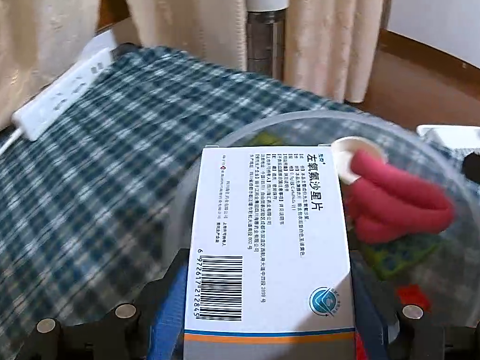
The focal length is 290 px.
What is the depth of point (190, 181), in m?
0.199
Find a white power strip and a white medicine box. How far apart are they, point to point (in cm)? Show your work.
White power strip: pixel (62, 95), depth ≈ 31.7 cm
White medicine box: pixel (267, 246), depth ≈ 10.7 cm
Gap across the image ≈ 32.2 cm
Depth gap = 31.7 - 10.7 = 21.0 cm
Straight-line distance = √(gap across the image² + depth gap²) = √(32.2² + 21.0²) = 38.4 cm
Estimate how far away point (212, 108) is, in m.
0.310
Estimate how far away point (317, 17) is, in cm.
92.3
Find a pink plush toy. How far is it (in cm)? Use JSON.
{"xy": [397, 212], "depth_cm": 16.0}
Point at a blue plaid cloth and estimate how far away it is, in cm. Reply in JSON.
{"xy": [80, 189], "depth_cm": 23.5}
